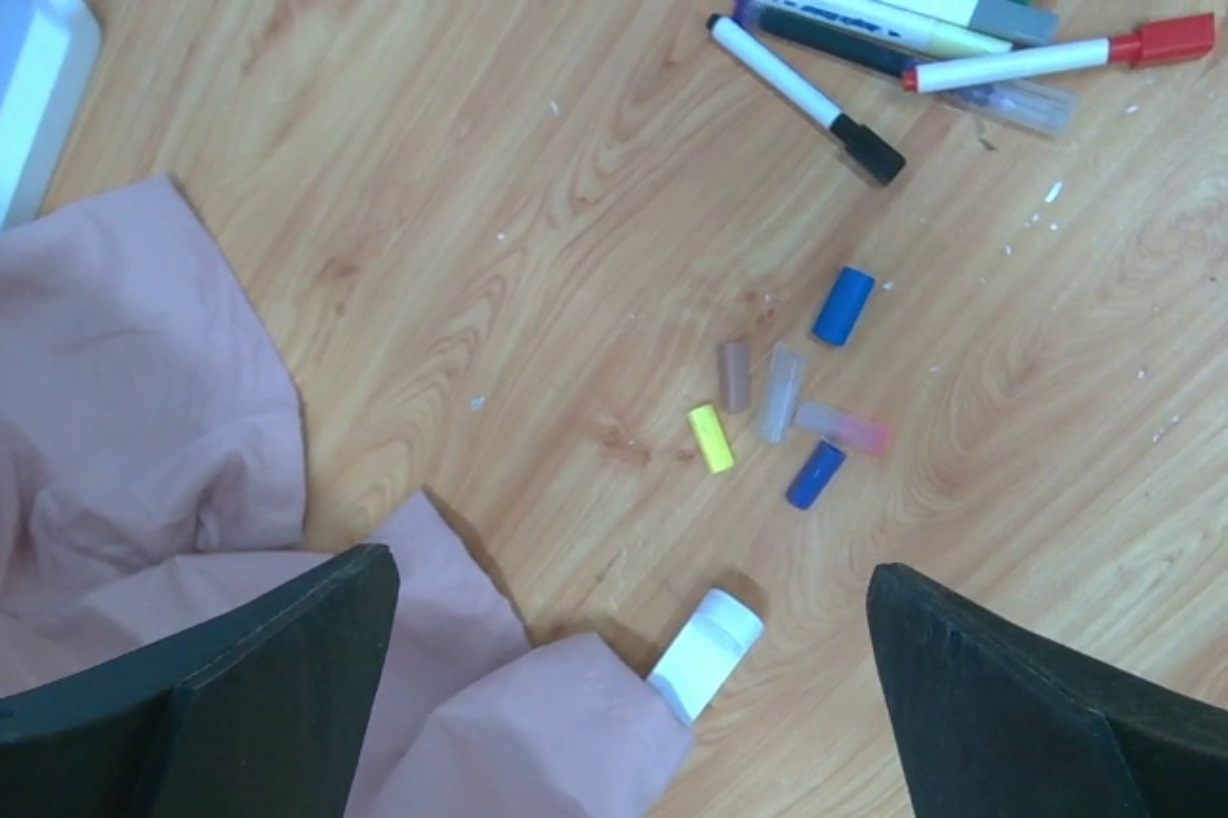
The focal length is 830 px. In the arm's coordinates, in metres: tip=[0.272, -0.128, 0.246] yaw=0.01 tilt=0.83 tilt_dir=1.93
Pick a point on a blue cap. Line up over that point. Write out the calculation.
Blue cap: at (826, 458)
Going straight down, the gripper lands at: (814, 459)
Offset right in the image ≈ 0.006 m
Offset up in the image ≈ 0.000 m
Image right, in the arm's axes = (cos(yaw), sin(yaw)) = (cos(0.01), sin(0.01)) = (1.000, 0.010)
Image up, in the arm's axes = (-sin(yaw), cos(yaw)) = (-0.010, 1.000)
Move = offset right × image right + offset up × image up = 0.006 × (1.000, 0.010) + 0.000 × (-0.010, 1.000) = (0.006, 0.000) m
New position = tip + move = (0.272, -0.128) + (0.006, 0.000) = (0.278, -0.128) m
Distance to move = √(0.006² + 0.000²) = 0.006 m
Already lined up (within 0.02 m)? 0.006 < 0.02, so yes
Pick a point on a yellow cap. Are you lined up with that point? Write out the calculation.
Yellow cap: at (702, 418)
Going straight down, the gripper lands at: (814, 459)
Offset right in the image ≈ -0.050 m
Offset up in the image ≈ 0.015 m
Image right, in the arm's axes = (cos(yaw), sin(yaw)) = (cos(0.01), sin(0.01)) = (1.000, 0.010)
Image up, in the arm's axes = (-sin(yaw), cos(yaw)) = (-0.010, 1.000)
Move = offset right × image right + offset up × image up = -0.050 × (1.000, 0.010) + 0.015 × (-0.010, 1.000) = (-0.050, 0.014) m
New position = tip + move = (0.272, -0.128) + (-0.050, 0.014) = (0.222, -0.114) m
Distance to move = √((-0.050)² + 0.014²) = 0.052 m
Lined up (within 0.02 m)? 0.052 ≥ 0.02, so no
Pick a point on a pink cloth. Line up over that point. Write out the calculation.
Pink cloth: at (58, 494)
Going straight down, the gripper lands at: (814, 459)
Offset right in the image ≈ -0.399 m
Offset up in the image ≈ -0.036 m
Image right, in the arm's axes = (cos(yaw), sin(yaw)) = (cos(0.01), sin(0.01)) = (1.000, 0.010)
Image up, in the arm's axes = (-sin(yaw), cos(yaw)) = (-0.010, 1.000)
Move = offset right × image right + offset up × image up = -0.399 × (1.000, 0.010) + (-0.036) × (-0.010, 1.000) = (-0.399, -0.040) m
New position = tip + move = (0.272, -0.128) + (-0.399, -0.040) = (-0.127, -0.168) m
Distance to move = √((-0.399)² + (-0.040)²) = 0.401 m
Already lined up (within 0.02 m)? 0.401 ≥ 0.02, so no
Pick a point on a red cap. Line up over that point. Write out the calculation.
Red cap: at (1173, 39)
Going straight down, the gripper lands at: (814, 459)
Offset right in the image ≈ 0.123 m
Offset up in the image ≈ 0.158 m
Image right, in the arm's axes = (cos(yaw), sin(yaw)) = (cos(0.01), sin(0.01)) = (1.000, 0.010)
Image up, in the arm's axes = (-sin(yaw), cos(yaw)) = (-0.010, 1.000)
Move = offset right × image right + offset up × image up = 0.123 × (1.000, 0.010) + 0.158 × (-0.010, 1.000) = (0.121, 0.159) m
New position = tip + move = (0.272, -0.128) + (0.121, 0.159) = (0.393, 0.031) m
Distance to move = √(0.121² + 0.159²) = 0.200 m
Already lined up (within 0.02 m)? 0.200 ≥ 0.02, so no
